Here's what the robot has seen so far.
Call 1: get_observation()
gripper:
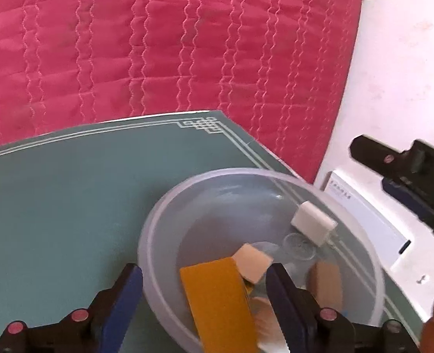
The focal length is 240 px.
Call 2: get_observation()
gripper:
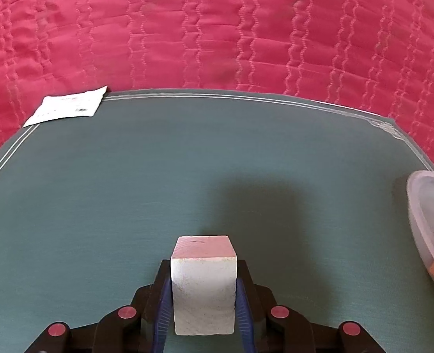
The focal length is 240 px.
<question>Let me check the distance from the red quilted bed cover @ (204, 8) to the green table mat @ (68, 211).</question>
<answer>384 millimeters</answer>
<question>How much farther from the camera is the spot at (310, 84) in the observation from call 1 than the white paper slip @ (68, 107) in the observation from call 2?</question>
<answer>273 millimeters</answer>
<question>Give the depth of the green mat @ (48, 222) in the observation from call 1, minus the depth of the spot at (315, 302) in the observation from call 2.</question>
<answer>63 millimeters</answer>
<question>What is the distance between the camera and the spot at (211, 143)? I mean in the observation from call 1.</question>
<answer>394 millimeters</answer>
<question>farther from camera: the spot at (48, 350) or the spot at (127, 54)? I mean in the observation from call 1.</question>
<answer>The spot at (127, 54)</answer>
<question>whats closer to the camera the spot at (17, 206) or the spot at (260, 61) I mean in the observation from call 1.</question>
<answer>The spot at (17, 206)</answer>
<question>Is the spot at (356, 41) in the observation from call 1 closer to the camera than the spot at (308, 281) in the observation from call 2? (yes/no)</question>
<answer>No</answer>
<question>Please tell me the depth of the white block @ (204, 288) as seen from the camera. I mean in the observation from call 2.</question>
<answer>100 millimeters</answer>
